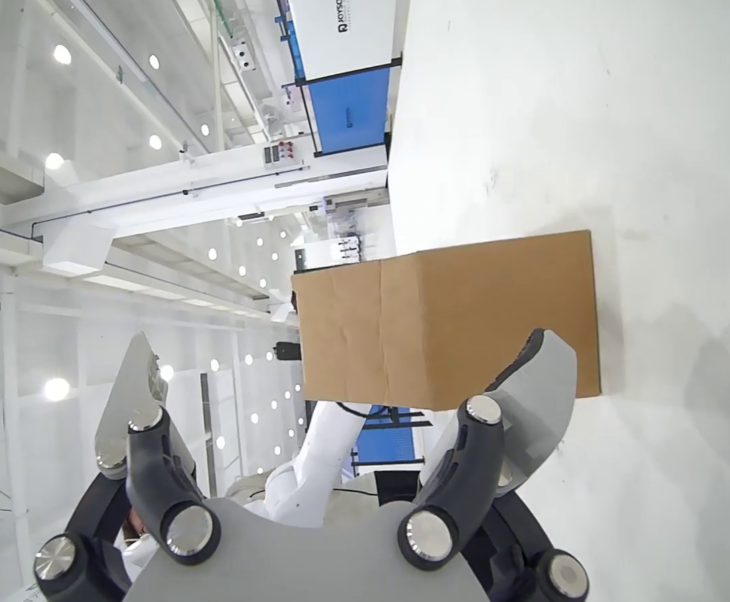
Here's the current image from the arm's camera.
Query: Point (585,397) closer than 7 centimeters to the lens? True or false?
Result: false
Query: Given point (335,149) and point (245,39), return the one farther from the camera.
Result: point (245,39)
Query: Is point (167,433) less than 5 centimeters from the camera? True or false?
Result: false
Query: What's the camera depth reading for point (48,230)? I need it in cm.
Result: 312 centimeters
